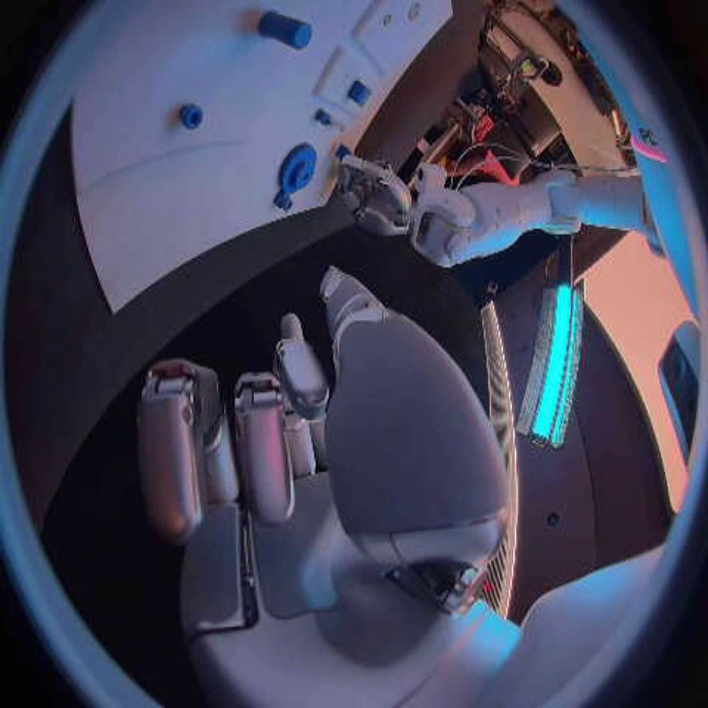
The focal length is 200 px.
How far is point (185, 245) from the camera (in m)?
0.16
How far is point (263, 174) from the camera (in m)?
0.19
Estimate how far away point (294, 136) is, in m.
0.18
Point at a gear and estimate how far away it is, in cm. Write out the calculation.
Pixel: (295, 167)
Edge pixels: (284, 209), (306, 143)
Apparent size = √((306 - 284)² + (209 - 143)²) = 70 px
Actual size ≈ 8.0 cm
Distance from the camera = focal length · actual size / apparent size = 200 · 8.0 / 70 = 22.9 cm
